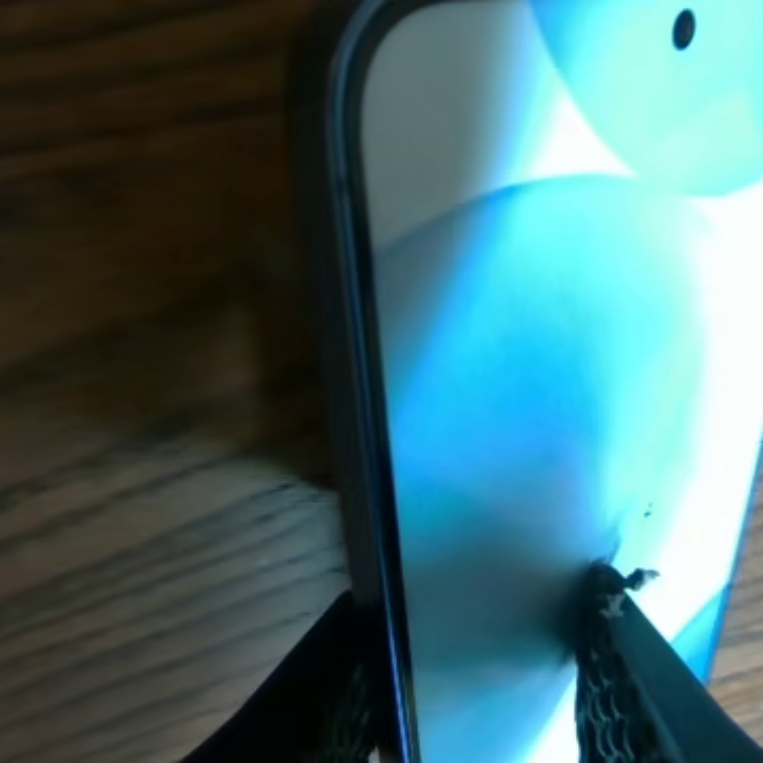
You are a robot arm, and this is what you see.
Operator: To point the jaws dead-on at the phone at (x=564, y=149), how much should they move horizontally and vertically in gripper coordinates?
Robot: right by 13 mm and up by 62 mm
